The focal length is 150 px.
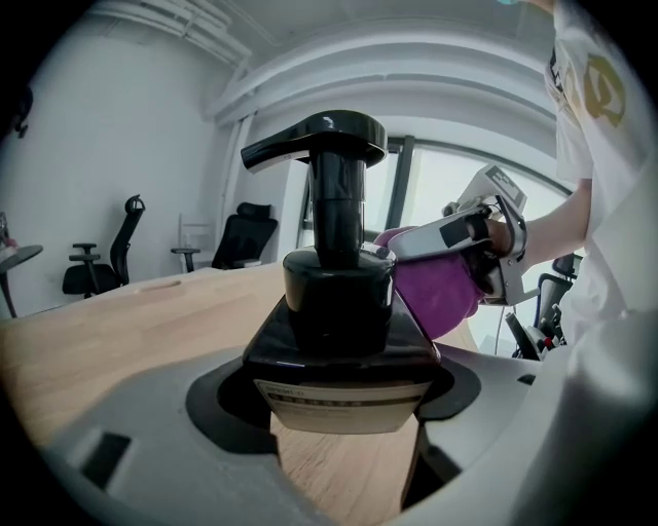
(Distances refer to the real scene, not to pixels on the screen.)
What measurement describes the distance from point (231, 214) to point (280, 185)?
0.64 meters

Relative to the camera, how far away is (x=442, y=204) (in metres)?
1.05

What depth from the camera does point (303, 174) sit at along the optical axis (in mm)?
1366

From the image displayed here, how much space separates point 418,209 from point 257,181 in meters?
1.55

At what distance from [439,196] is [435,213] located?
0.14 metres

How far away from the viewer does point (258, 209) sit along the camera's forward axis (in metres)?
1.30

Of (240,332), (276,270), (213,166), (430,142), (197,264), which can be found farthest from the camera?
(213,166)

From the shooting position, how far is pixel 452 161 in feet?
3.08

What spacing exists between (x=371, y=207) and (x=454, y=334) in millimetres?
1196

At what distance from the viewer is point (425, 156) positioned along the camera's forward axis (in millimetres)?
1031

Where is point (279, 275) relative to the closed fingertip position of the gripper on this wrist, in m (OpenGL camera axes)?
(-0.189, 0.015, -0.374)

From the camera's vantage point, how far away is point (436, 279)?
131mm

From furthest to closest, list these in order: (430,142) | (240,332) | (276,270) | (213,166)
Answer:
(213,166) → (430,142) → (276,270) → (240,332)

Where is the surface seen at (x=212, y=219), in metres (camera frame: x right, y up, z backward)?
(-1.472, 0.537, -1.541)

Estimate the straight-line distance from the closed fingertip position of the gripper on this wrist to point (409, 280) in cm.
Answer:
7.3

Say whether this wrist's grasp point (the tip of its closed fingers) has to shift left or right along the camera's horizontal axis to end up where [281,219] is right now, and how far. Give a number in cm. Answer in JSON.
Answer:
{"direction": "left", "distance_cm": 48.8}

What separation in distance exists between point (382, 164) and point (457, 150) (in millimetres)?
637

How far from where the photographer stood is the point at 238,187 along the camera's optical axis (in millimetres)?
1504

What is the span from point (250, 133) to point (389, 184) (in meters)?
1.69

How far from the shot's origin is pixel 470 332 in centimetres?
30.3

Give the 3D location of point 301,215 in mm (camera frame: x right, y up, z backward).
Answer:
(-336, 490, -1499)

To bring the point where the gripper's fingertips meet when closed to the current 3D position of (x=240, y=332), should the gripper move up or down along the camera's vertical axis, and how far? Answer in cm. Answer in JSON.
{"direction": "down", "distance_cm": 5.6}

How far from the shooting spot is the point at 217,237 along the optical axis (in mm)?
1474

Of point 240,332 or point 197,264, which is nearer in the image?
point 240,332

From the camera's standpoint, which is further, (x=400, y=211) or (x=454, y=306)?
(x=400, y=211)

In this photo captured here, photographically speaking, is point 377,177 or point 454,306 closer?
point 454,306

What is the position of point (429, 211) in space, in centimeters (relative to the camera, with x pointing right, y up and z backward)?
(75.6, 42.8, -111.0)
